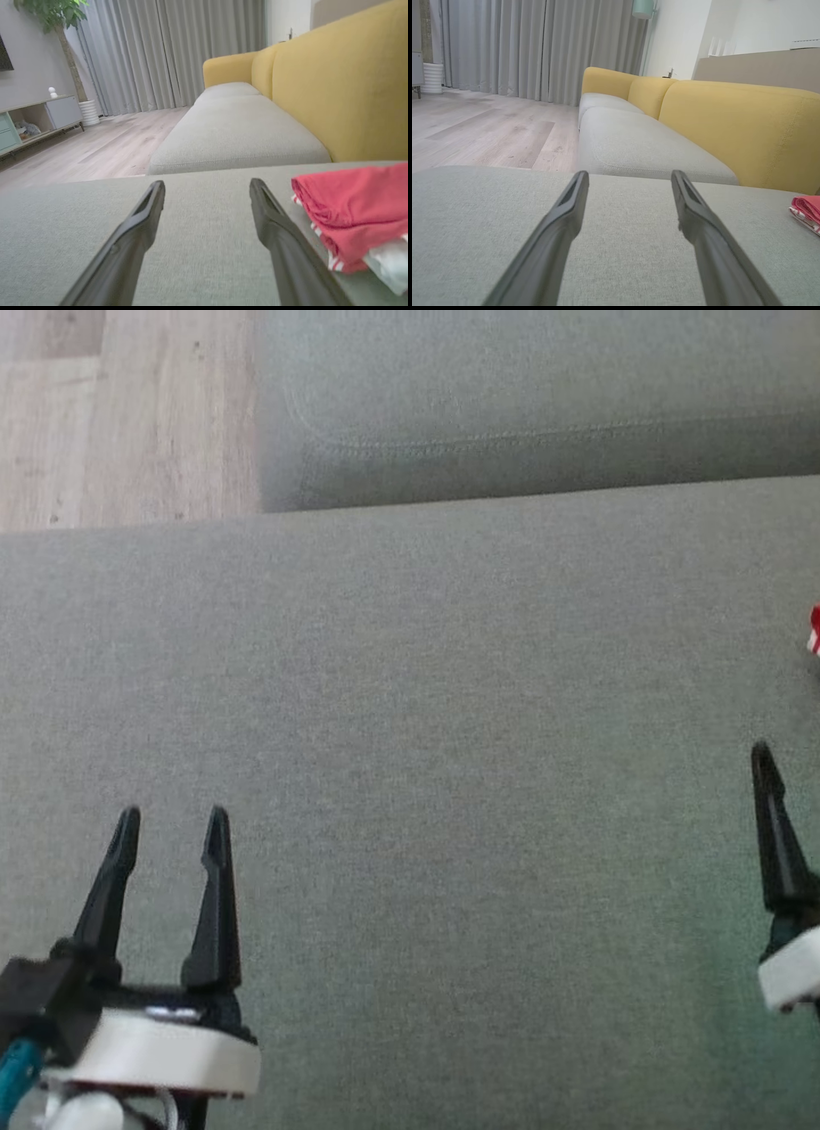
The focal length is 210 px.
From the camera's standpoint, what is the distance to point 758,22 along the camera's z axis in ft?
4.906

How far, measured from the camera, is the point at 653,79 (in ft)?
6.720

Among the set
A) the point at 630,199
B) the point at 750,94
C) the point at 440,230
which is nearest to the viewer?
the point at 440,230

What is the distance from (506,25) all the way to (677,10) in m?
2.414

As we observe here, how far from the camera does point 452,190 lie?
0.331 meters

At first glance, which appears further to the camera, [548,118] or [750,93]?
[548,118]

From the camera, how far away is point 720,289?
2.06 inches

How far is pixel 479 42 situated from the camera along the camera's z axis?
310.9 centimetres

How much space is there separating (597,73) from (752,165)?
7.868 ft

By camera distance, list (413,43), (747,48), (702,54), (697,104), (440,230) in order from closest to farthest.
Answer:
1. (440,230)
2. (697,104)
3. (747,48)
4. (702,54)
5. (413,43)

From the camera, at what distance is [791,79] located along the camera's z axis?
3.076ft

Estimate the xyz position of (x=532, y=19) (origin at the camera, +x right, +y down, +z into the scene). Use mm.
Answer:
(-1212, -1940, 3115)

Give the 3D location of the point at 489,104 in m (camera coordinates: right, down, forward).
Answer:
(-1.519, -0.580, 2.586)

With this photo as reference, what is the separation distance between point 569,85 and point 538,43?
74.0 cm

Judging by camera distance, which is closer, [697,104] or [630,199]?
[630,199]

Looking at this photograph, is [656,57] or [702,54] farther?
[656,57]

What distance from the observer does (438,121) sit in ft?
5.660

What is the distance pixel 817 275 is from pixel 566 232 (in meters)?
0.369

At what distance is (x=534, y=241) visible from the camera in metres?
0.068

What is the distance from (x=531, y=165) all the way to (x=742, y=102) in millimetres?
1155

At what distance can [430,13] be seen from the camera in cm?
265.7

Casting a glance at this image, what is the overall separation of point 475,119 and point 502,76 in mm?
1701

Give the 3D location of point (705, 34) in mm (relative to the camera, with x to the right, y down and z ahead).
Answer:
(758, -1010, 1731)
